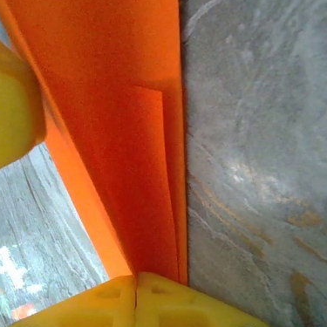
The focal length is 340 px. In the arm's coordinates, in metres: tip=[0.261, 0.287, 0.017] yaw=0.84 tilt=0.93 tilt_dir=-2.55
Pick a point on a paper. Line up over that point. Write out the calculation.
Paper: at (113, 85)
Spot straight below the gripper: (151, 284)
Gap right in the picture ≈ -0.002 m
Gap up in the picture ≈ 0.055 m
Picture right, in the arm's axes = (cos(yaw), sin(yaw)) = (cos(0.84), sin(0.84)) = (0.667, 0.745)
Picture up, in the arm's axes = (-sin(yaw), cos(yaw)) = (-0.745, 0.667)
Move = gap right × picture right + gap up × picture up = -0.002 × (0.667, 0.745) + 0.055 × (-0.745, 0.667) = (-0.042, 0.035) m
New position = tip + move = (0.261, 0.287) + (-0.042, 0.035) = (0.219, 0.322) m
Length of the move = √((-0.042)² + 0.035²) = 0.055 m
Lined up before moving (within 0.02 m)? 0.055 ≥ 0.02, so no
